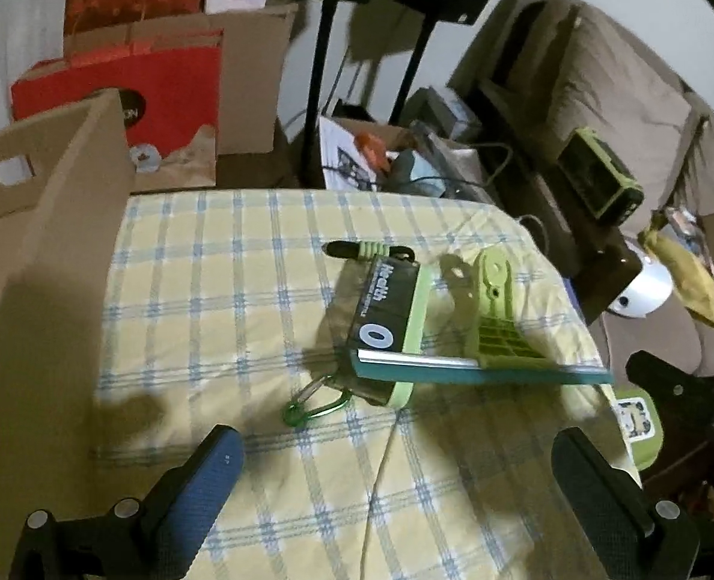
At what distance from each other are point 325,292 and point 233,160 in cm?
45.4

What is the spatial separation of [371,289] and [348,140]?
0.47m

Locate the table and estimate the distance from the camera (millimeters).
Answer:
[292,273], 250 millimeters

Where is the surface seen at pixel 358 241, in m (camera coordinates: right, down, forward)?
(0.001, -0.036, 0.269)

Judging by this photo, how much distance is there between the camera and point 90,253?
0.596 ft

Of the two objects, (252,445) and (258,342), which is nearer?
(252,445)

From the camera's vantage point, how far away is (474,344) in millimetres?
229

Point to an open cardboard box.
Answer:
(48,273)

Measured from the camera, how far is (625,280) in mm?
423

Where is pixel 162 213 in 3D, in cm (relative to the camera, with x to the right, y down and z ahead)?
(-15.3, -6.2, 25.7)

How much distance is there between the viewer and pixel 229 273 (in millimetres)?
239

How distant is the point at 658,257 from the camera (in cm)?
75.4

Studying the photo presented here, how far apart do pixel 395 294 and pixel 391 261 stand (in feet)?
0.09

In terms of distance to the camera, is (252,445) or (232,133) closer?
(252,445)

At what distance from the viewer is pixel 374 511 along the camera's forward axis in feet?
0.55

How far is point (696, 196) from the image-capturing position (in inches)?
32.25

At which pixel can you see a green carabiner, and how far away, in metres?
[316,408], 0.196 metres

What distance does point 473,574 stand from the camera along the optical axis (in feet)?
0.49

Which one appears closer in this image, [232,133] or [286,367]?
[286,367]

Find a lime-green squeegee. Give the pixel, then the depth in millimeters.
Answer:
(493,321), 250 millimeters

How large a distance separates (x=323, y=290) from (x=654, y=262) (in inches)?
26.52
